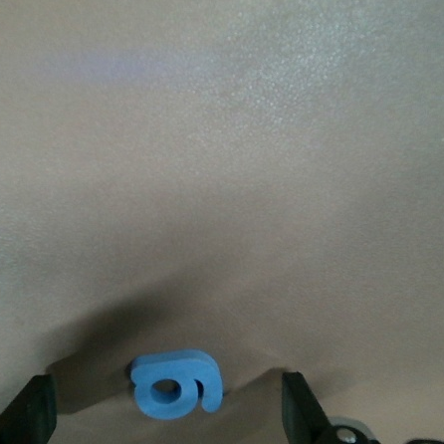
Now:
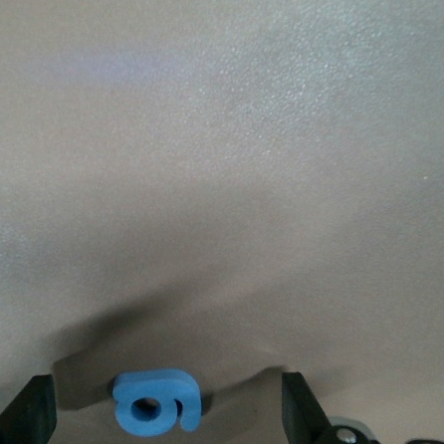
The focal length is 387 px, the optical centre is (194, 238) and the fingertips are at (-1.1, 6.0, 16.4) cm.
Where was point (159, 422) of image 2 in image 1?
[180, 404]
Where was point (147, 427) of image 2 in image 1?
[168, 409]
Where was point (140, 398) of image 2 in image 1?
[159, 380]
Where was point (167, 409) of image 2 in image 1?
[188, 390]
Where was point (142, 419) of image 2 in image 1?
[163, 401]
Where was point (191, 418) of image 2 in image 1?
[213, 399]
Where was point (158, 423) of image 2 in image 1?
[179, 405]
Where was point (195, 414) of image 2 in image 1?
[217, 395]
